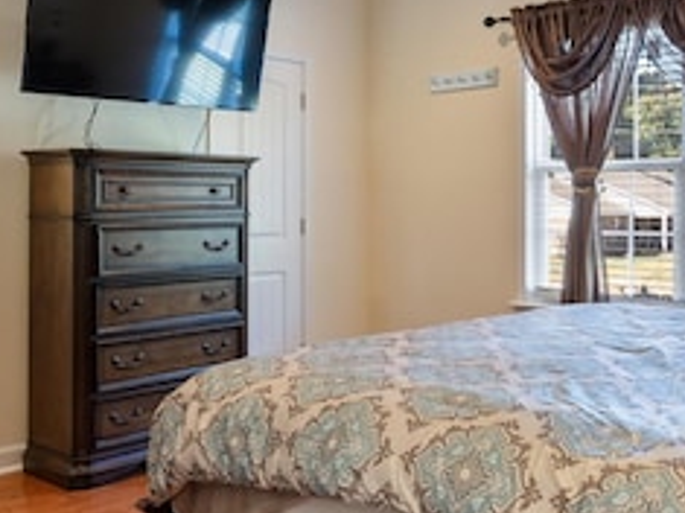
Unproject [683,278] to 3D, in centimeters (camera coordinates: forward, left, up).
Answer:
(399, -166, -10)

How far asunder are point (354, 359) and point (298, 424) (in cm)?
33

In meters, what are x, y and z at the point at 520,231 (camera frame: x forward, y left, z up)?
(4.60, -0.99, 0.14)

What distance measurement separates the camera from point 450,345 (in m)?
2.35

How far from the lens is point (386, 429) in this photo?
1.68 meters

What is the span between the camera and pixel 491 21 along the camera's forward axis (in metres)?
4.64

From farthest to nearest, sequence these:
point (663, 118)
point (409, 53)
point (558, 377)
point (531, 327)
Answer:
point (409, 53) → point (663, 118) → point (531, 327) → point (558, 377)

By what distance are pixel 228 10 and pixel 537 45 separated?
5.27 feet

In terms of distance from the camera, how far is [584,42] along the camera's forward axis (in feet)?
13.5

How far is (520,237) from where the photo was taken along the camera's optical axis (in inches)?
181

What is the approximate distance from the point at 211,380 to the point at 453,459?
0.79 meters

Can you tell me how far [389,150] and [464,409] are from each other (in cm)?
383

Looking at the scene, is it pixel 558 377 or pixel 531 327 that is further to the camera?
pixel 531 327

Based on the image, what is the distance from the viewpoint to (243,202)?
4.37 m

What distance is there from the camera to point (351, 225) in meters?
5.44

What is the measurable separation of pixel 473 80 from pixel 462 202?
709 mm

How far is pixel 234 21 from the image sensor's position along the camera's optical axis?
14.5 ft

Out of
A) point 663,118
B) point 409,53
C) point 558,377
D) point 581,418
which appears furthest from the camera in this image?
point 409,53

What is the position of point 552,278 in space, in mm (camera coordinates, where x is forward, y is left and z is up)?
(4559, -1161, -116)

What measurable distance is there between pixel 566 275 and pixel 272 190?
1.81 m

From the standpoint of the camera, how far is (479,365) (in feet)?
6.71

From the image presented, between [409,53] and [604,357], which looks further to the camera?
[409,53]

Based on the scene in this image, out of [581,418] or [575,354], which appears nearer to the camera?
[581,418]
